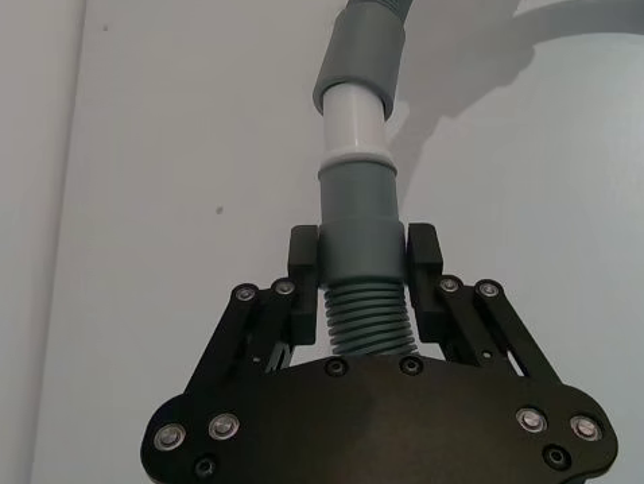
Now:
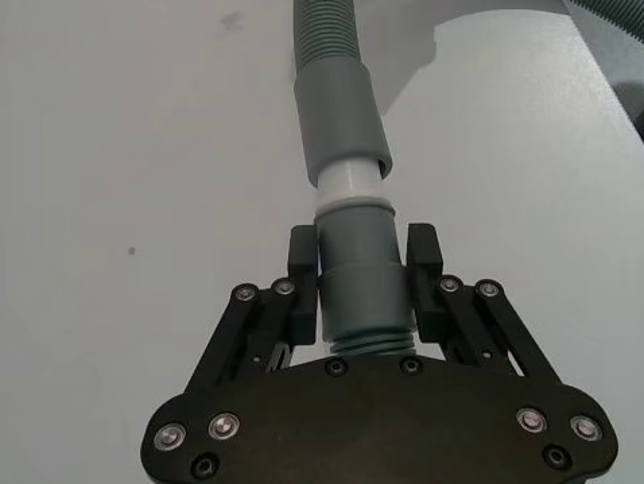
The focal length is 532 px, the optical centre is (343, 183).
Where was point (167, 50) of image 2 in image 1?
[283, 35]
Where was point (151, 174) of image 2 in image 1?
[250, 145]
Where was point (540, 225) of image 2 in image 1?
[634, 249]
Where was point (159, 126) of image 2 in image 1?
[265, 102]
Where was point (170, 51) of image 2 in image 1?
[286, 36]
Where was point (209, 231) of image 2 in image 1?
[295, 205]
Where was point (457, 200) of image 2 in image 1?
[547, 210]
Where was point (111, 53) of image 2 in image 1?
[232, 32]
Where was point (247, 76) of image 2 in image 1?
hidden
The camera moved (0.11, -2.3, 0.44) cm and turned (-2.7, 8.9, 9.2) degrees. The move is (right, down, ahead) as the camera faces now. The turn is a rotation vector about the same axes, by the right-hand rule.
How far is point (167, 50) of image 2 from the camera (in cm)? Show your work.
Match in image 1: (283, 35)
Lens distortion: small
Without the rotation = (283, 35) rotated by (2.7, -8.9, -9.2) degrees = (169, 21)
Parallax in y = 21 - 50 = -29 px
Pixels from centre = 21 - 183 = -162 px
Depth = (focal length * move down - pixels from centre * move ahead) / parallax = (532 * (-2.3) - (-162) * 0.44) / (-29) = (-1223.6 - (-71.28)) / (-29) = -1152.32 / (-29) = 39.7 cm
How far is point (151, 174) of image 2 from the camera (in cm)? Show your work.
Match in image 1: (250, 145)
Lens distortion: small
Without the rotation = (250, 145) rotated by (2.7, -8.9, -9.2) degrees = (154, 141)
Parallax in y = 141 - 174 = -33 px
Pixels from centre = 141 - 183 = -42 px
Depth = (focal length * move down - pixels from centre * move ahead) / parallax = (532 * (-2.3) - (-42) * 0.44) / (-33) = (-1223.6 - (-18.48)) / (-33) = -1205.12 / (-33) = 36.5 cm
